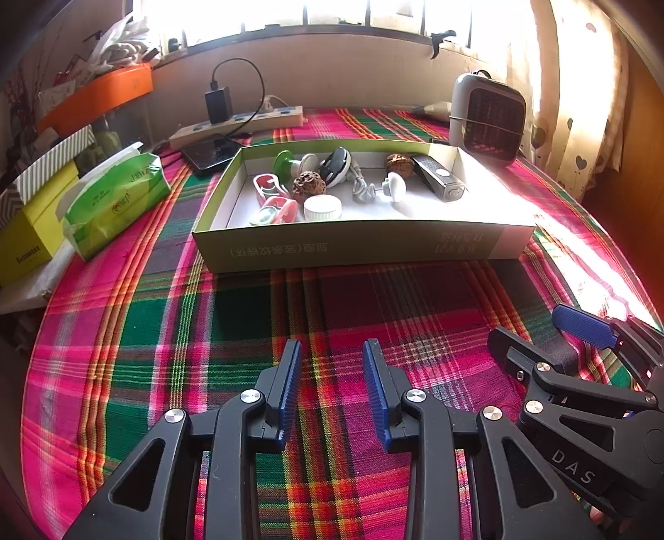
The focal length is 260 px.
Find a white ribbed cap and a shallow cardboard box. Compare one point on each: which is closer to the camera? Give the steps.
White ribbed cap: at (323, 207), depth: about 17.4 cm
Shallow cardboard box: at (361, 247), depth: about 15.2 cm
Comparison: 15.2 < 17.4
Closer to the camera: shallow cardboard box
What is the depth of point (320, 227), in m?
0.138
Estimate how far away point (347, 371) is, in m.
0.122
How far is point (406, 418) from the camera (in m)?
0.072
